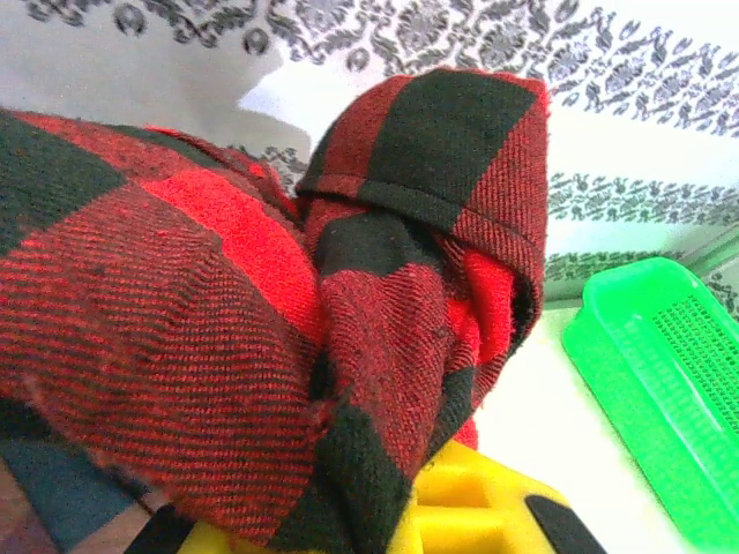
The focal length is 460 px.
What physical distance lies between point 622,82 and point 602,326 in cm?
30.5

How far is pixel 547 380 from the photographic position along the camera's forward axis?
1.956ft

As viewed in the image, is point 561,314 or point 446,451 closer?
point 446,451

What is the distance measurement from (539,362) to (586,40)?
421 millimetres

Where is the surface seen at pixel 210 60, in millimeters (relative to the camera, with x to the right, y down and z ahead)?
(-80, -117, 240)

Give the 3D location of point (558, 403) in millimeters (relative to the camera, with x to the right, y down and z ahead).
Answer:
(253, 158, 582)

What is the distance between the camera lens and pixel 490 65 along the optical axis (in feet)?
0.96

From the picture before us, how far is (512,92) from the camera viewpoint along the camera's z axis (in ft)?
0.29

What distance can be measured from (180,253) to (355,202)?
40 millimetres

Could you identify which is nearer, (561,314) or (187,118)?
(187,118)

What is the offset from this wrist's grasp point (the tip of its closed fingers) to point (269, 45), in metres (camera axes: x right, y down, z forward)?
(-0.050, -0.160, 0.148)

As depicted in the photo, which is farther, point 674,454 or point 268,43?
point 674,454

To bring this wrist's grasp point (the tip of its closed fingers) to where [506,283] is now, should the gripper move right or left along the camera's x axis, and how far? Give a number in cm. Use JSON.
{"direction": "right", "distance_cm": 2.4}

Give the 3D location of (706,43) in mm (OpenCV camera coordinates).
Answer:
(251, -174, 329)

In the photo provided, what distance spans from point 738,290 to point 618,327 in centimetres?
18.4

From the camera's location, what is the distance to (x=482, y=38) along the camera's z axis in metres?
0.28

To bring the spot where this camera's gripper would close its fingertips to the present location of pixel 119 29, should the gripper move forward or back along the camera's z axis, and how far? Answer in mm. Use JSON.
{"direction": "forward", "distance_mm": 121}

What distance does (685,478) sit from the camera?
0.50 metres

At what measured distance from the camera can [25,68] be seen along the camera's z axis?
21.8cm

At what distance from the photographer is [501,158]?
83mm

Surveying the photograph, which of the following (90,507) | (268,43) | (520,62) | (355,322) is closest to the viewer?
(355,322)

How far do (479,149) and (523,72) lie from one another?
0.27 m

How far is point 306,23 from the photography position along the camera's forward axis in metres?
0.24

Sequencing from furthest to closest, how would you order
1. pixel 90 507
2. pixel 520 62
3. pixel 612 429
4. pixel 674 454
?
pixel 612 429, pixel 674 454, pixel 520 62, pixel 90 507

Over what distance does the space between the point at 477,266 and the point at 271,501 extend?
0.05m

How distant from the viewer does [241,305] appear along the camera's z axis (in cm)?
6.2

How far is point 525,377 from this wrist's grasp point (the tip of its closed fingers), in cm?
54.2
